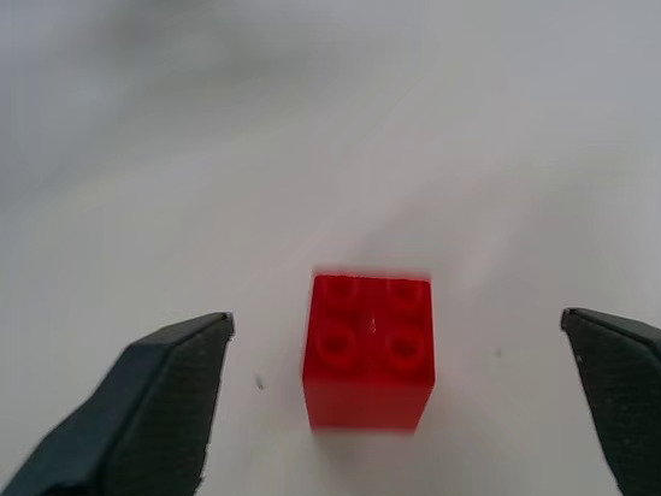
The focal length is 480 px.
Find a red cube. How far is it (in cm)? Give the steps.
Pixel: (369, 348)
Endpoints: (304, 349), (433, 354)
Span in the image = sqrt((433 - 304)^2 + (354 - 349)^2) = 129 px
True span: about 3.2 cm
Depth = focal length * true span / span in the image = 480 * 3.2 / 129 = 11.9 cm
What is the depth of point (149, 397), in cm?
6.5
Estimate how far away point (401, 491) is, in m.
0.135
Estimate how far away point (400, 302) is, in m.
0.125
